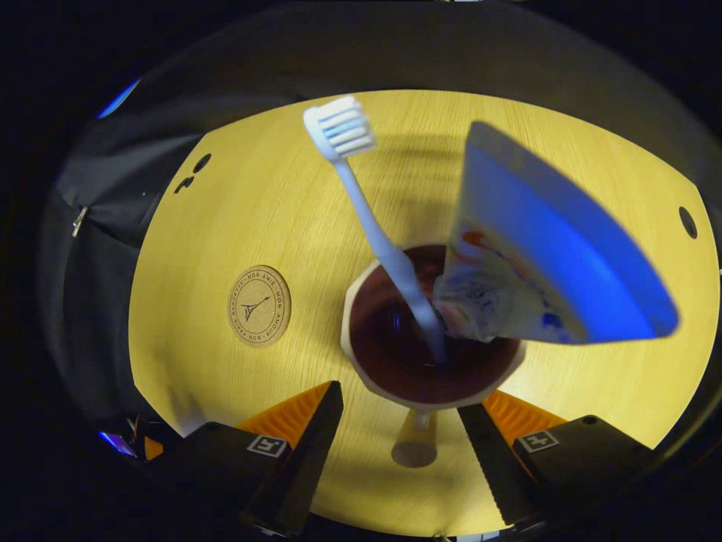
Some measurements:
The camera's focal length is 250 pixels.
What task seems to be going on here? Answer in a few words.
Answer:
Putting toothbrushing items in a mug
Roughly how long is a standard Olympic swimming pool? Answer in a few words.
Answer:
50 metres
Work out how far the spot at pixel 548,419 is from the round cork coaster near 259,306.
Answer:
about 26.0 centimeters
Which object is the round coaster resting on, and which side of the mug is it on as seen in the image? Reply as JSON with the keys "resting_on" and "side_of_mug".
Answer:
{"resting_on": "table", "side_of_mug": "left"}
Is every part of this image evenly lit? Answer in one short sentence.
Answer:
No, the tabletop is bright but the edges of the image are very dark.
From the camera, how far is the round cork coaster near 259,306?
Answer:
about 23.8 centimeters
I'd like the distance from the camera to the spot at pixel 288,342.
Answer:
about 21.9 centimeters
